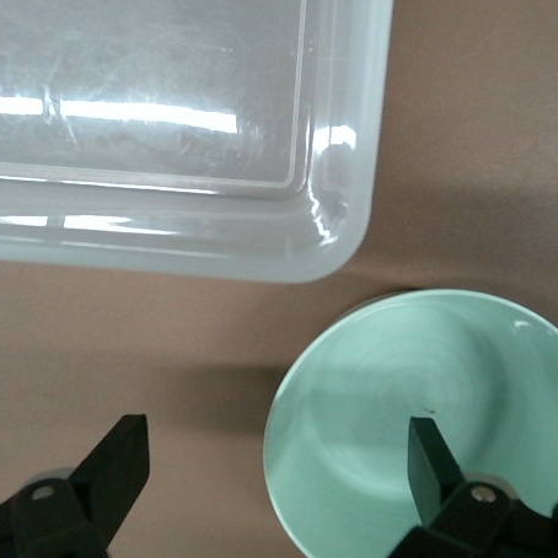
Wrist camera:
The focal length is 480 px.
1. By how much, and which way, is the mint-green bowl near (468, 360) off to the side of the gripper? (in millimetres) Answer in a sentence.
The side offset from the fingertips to the mint-green bowl near (468, 360) works out to 77 mm to the right.
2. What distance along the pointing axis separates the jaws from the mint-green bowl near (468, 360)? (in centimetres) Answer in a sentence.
The fingertips would draw even with the mint-green bowl near (468, 360) after a forward move of 3.6 cm.
